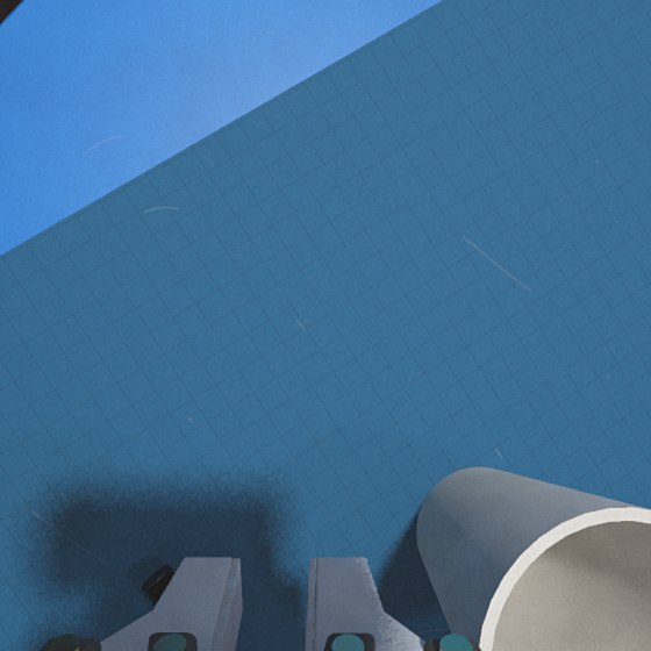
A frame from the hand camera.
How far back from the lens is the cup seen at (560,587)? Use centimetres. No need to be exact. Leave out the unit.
20
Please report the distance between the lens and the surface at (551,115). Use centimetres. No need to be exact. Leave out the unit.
23
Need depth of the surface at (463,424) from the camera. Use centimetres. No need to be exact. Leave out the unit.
22
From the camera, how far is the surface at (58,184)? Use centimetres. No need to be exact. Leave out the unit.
21
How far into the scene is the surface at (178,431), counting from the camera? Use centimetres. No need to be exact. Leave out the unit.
21
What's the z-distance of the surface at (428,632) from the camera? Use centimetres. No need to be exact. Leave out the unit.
22
